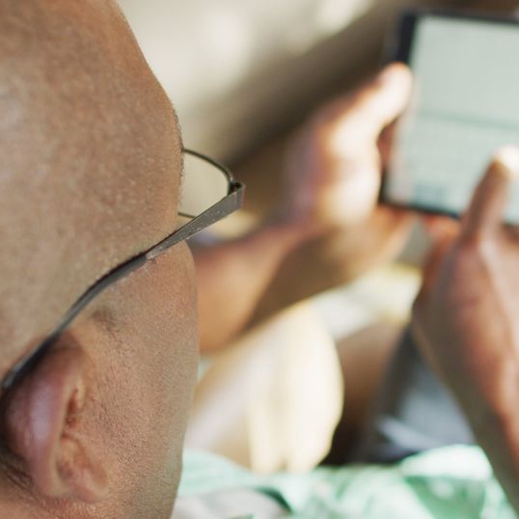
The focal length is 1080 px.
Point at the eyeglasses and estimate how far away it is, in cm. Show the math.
Position in the image: (196, 217)
Edge pixels: (0, 386), (228, 171)
Span in pixels = sqrt((228 - 0)^2 + (386 - 171)^2) = 313 px
True span ≈ 12.0 cm
Distance from the camera = focal length * true span / span in pixels = 1080 * 12.0 / 313 = 41.4 cm
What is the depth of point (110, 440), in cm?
36.6
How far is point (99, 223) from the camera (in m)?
0.346
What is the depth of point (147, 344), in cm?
37.7
